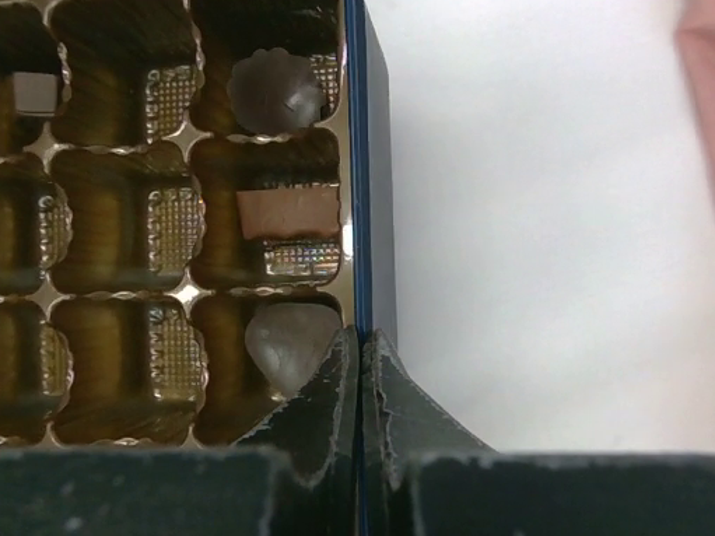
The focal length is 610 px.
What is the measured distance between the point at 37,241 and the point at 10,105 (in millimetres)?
46

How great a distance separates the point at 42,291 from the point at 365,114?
0.367 ft

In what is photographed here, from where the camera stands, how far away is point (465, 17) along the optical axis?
11.20 inches

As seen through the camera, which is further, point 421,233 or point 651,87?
point 651,87

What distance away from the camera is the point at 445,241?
0.28 metres

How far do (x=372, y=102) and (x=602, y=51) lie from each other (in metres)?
0.19

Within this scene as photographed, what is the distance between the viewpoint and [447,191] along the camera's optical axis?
279 millimetres

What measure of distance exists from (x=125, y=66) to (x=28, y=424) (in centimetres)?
12.0

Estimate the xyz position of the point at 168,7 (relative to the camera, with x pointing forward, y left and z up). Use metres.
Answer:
(0.169, 0.053, 0.072)

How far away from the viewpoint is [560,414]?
0.29 metres

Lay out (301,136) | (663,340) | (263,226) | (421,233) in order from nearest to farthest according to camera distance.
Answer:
(301,136) → (263,226) → (421,233) → (663,340)

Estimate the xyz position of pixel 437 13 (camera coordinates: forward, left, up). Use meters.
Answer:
(0.282, -0.037, 0.119)

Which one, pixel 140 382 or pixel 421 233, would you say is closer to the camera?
pixel 140 382

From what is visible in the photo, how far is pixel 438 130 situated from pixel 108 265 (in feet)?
0.52

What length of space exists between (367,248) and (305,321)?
0.05 metres

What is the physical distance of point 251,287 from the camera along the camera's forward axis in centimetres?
18.6

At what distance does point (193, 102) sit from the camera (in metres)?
0.17

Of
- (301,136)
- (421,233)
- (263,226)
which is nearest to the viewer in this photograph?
(301,136)

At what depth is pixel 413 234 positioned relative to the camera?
275mm

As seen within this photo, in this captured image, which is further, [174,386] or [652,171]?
[652,171]

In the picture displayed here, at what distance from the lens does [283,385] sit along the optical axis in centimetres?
18.7

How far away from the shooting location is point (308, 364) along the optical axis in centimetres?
18.4

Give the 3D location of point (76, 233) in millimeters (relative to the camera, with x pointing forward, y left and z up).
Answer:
(188, 87, 11)
